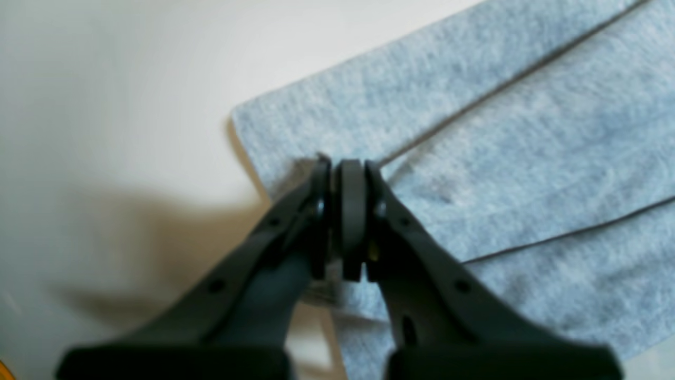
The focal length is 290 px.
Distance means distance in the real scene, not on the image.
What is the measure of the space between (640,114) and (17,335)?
0.463 meters

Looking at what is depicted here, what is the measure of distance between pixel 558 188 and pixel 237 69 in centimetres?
15.7

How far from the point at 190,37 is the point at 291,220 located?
0.117 m

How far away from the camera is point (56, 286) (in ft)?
0.715

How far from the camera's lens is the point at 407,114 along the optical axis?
0.411 feet

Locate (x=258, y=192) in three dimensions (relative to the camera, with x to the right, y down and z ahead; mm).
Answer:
(-45, 0, 154)

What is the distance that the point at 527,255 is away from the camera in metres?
0.136

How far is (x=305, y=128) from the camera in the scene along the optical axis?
0.421ft

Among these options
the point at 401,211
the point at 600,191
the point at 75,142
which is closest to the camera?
the point at 401,211

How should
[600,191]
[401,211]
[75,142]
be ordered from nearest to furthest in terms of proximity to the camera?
[401,211], [600,191], [75,142]

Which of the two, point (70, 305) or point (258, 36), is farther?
point (70, 305)

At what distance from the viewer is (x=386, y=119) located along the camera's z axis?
126 mm

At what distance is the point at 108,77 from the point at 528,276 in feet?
0.790

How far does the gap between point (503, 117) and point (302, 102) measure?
0.084 metres

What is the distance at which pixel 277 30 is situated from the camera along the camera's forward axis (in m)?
0.129

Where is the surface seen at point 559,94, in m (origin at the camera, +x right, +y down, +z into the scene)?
(0.085, -0.038, 0.111)

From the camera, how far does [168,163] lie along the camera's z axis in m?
0.162

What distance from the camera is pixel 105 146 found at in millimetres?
169

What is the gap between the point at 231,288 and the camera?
0.061 metres

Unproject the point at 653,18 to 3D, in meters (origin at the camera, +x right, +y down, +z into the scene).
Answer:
(0.112, -0.063, 0.100)

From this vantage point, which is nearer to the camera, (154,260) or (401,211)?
(401,211)

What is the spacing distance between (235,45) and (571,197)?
169 millimetres
